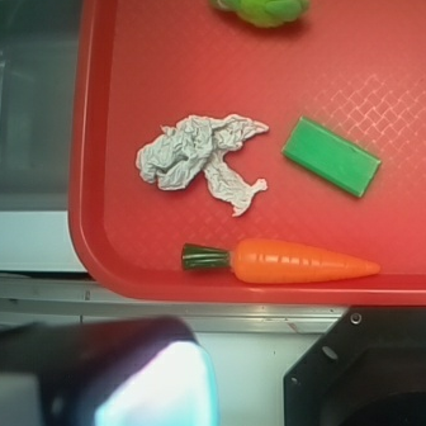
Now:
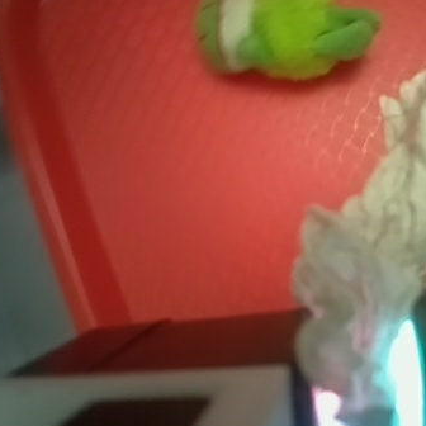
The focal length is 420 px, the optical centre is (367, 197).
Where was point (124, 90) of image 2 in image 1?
[159, 1]
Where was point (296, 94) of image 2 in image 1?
[255, 36]
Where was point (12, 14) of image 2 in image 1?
out of view
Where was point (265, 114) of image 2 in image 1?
[233, 41]
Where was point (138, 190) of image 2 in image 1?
[142, 60]
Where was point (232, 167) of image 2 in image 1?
[201, 66]
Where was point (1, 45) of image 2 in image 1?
out of view
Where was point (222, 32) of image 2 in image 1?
out of view
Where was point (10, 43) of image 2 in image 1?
out of view
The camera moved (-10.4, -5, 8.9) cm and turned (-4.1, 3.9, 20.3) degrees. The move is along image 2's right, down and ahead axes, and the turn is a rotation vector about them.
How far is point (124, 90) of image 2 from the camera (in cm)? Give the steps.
In image 1: (159, 1)
Lens distortion: too large to triangulate
Estimated depth ~ 18.6 cm
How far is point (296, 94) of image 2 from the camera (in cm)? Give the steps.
In image 1: (255, 36)
Lens distortion: small
Without the rotation = (255, 36) rotated by (4.1, -3.9, -20.3) degrees = (163, 54)
Parallax in x = 163 - 296 = -133 px
Pixels from centre = 163 - 367 = -204 px
Depth = (focal length * move right - pixels from centre * move ahead) / parallax = (420 * (-10.4) - (-204) * 8.9) / (-133) = (-4368 - (-1815.6)) / (-133) = -2552.4 / (-133) = 19.2 cm
